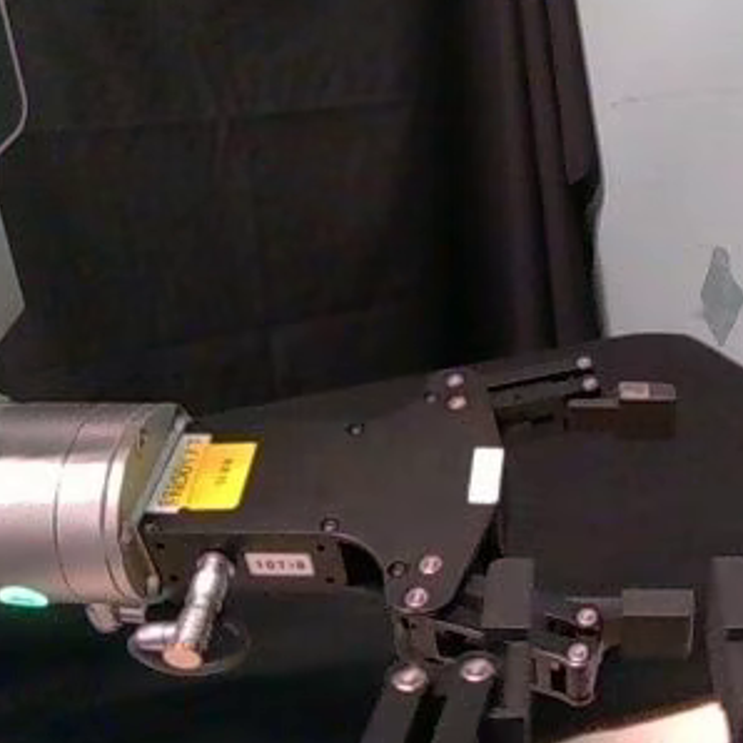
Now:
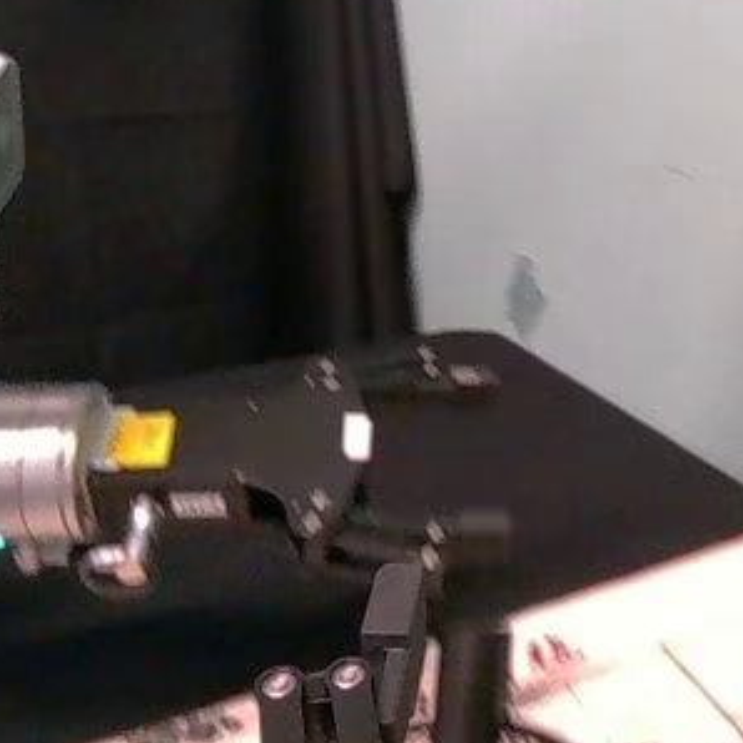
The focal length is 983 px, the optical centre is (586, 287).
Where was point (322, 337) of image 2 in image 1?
[502, 345]
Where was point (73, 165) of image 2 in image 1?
[240, 167]
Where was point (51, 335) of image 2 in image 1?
[224, 345]
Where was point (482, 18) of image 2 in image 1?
out of view
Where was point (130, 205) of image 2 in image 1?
[300, 207]
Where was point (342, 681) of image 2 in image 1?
on the gripper
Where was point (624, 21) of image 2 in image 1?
out of view
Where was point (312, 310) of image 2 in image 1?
[492, 315]
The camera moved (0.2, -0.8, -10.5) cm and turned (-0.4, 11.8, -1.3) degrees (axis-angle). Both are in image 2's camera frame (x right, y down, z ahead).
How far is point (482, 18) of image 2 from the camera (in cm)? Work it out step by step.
In image 1: out of view, so can't triangulate
Estimated depth ~ 79.6 cm
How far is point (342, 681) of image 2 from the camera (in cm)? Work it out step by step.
In image 1: it moves with the camera, so can't triangulate
Estimated depth ~ 13.5 cm
